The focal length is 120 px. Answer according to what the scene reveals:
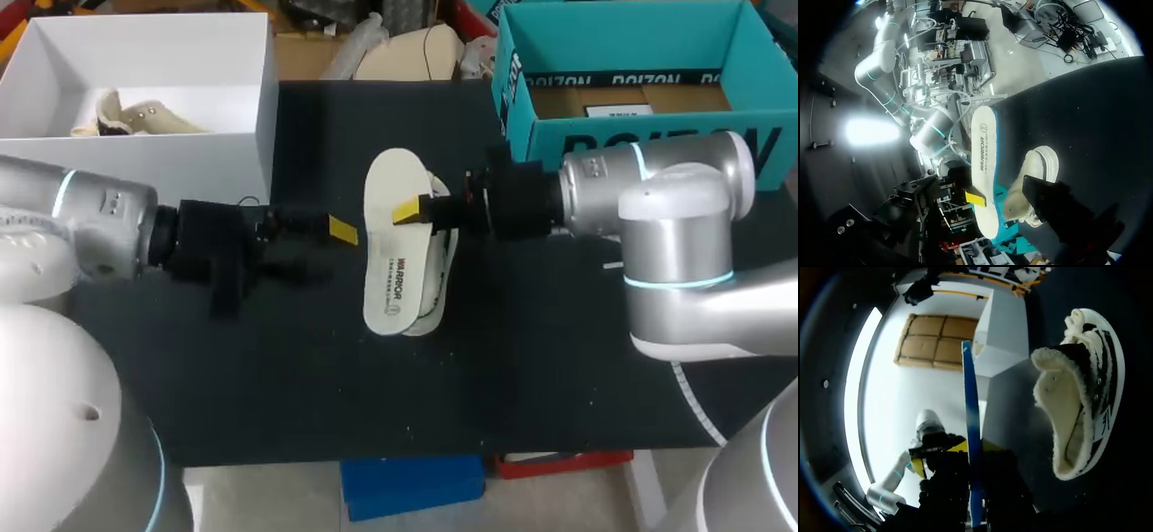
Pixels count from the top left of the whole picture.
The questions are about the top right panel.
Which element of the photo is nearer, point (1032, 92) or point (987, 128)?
point (987, 128)

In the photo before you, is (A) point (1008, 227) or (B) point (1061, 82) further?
(A) point (1008, 227)

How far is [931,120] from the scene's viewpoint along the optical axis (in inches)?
15.29

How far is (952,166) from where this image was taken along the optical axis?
272 millimetres

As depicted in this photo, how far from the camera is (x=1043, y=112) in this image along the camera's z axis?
0.770 feet

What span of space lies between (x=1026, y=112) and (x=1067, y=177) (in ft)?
0.67

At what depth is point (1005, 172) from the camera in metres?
0.49

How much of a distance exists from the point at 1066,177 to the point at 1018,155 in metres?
0.20

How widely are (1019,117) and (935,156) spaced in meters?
0.31

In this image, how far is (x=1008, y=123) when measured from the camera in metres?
0.40

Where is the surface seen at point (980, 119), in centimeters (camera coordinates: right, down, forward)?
(0.6, -1.9, 17.3)

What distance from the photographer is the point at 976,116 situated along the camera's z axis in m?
0.18

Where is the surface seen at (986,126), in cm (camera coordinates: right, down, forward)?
(1.4, -0.7, 15.9)

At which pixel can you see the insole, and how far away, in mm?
(985, 160), 165 mm

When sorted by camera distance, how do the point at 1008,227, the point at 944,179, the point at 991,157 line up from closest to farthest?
the point at 991,157
the point at 944,179
the point at 1008,227

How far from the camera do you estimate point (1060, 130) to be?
199 mm

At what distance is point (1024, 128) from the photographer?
0.32 meters

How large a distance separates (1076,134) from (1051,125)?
6.8cm
